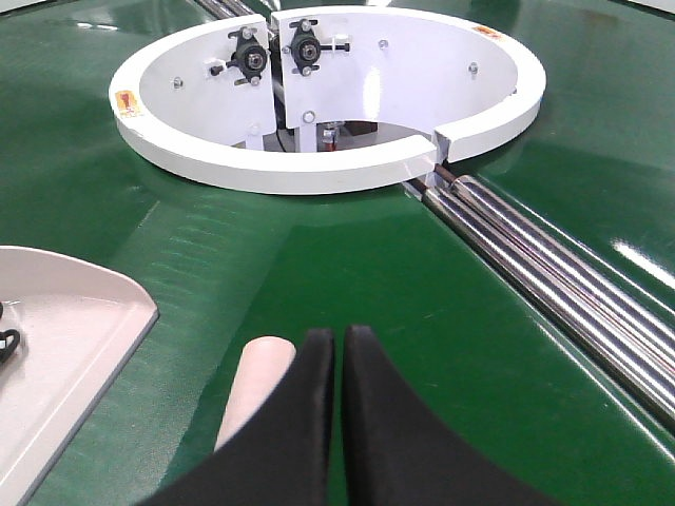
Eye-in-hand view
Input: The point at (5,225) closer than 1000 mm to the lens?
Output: Yes.
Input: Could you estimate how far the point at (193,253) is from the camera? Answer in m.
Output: The depth is 0.519 m.
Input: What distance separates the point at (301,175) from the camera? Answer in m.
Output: The camera is 0.572 m from the point at (301,175).
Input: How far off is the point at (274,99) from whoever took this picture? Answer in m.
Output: Maybe 1.075 m.
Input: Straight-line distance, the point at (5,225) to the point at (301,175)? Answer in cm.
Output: My estimate is 31.8 cm.
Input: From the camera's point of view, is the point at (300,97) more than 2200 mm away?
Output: No.
